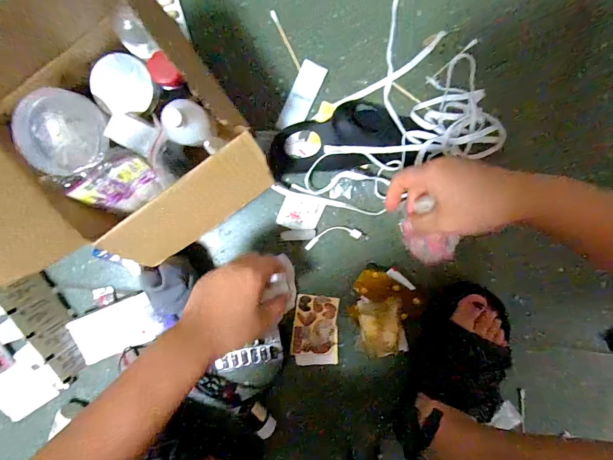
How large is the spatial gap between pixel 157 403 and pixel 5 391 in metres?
0.354

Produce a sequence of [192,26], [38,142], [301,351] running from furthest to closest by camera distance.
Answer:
[301,351] > [192,26] > [38,142]

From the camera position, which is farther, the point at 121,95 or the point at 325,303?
the point at 325,303

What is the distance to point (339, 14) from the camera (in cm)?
40.6

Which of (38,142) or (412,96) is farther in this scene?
(412,96)

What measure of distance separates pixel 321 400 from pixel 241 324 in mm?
234

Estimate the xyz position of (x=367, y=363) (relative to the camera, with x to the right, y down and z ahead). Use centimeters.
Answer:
(8.5, 18.5, 45.5)

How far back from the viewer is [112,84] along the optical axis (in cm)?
35.2

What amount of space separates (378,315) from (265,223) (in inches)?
7.82

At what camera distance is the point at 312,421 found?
0.455 meters

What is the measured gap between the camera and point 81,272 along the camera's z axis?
441 millimetres

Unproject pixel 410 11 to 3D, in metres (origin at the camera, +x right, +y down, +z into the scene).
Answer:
(0.129, -0.270, 0.406)

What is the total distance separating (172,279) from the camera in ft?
1.237

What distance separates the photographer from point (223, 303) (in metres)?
0.298

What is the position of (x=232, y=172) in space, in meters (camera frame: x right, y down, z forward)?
(-0.079, -0.061, 0.352)

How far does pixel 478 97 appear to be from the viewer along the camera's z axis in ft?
1.321

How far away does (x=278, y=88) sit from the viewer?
1.335 feet

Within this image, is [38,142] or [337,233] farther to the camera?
[337,233]

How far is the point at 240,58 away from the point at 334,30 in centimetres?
12.2

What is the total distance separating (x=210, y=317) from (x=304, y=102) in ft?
0.909

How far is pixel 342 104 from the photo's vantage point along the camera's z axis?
0.413 metres

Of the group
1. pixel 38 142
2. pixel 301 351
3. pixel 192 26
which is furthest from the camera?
pixel 301 351

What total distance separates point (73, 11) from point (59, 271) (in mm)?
306
